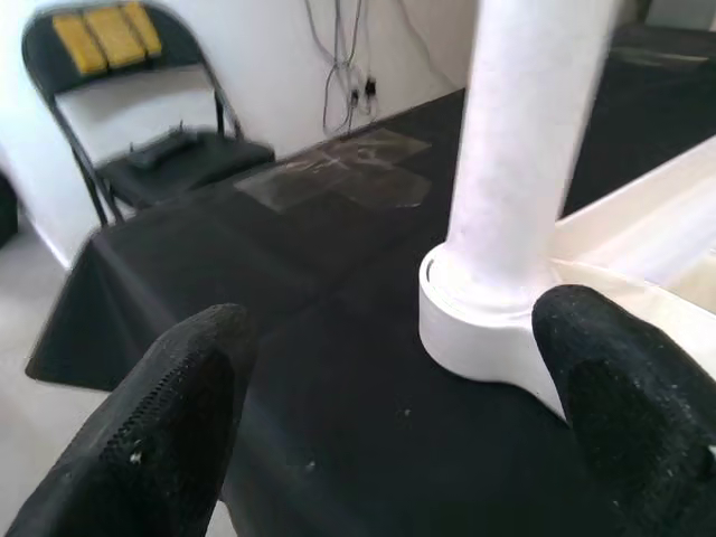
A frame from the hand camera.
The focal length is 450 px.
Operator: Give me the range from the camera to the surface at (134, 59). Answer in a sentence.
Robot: It's 102.7 cm away.
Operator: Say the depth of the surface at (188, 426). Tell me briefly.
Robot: About 6.7 cm from the camera.
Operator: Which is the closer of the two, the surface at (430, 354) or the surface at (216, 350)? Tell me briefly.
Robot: Looks like the surface at (216, 350).
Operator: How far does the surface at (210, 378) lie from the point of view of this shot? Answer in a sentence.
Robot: The depth is 7.3 cm.
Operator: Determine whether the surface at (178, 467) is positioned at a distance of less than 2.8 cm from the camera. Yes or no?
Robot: no
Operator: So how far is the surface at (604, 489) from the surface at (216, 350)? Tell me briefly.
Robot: Looks like 6.8 cm.
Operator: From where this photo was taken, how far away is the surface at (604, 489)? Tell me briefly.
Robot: 7.4 cm or so.
